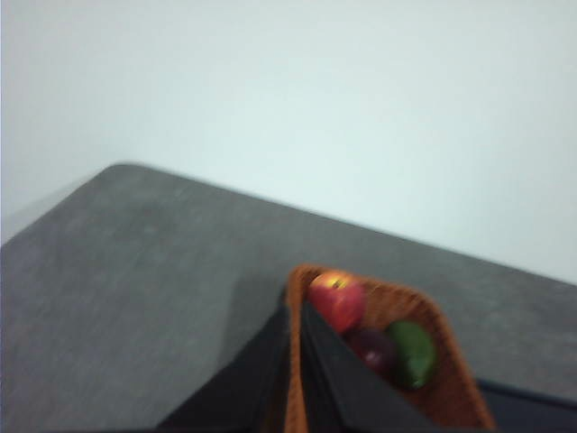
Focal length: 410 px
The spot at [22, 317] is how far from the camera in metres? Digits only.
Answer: 0.391
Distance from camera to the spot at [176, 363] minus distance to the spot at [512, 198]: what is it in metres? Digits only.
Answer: -0.386
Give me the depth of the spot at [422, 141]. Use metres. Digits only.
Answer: 0.731
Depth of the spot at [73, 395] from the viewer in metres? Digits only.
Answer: 0.339
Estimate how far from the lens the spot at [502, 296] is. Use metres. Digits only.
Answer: 0.725
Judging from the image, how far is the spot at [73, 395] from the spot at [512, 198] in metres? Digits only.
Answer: 0.765
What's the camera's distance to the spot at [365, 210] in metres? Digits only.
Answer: 0.797
